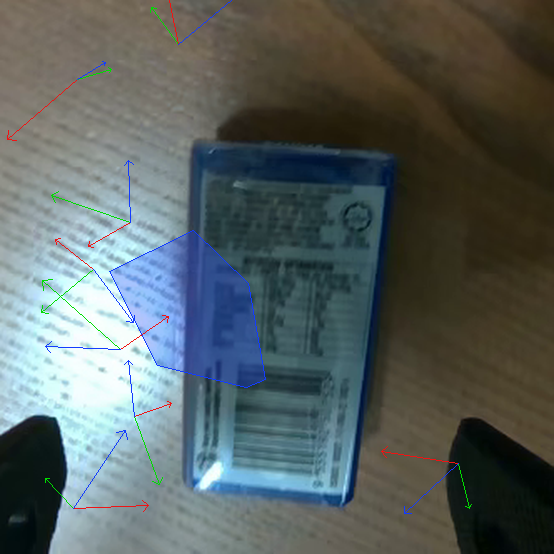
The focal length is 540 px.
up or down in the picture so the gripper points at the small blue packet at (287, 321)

Up.

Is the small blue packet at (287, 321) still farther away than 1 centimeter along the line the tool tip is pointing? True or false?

True.

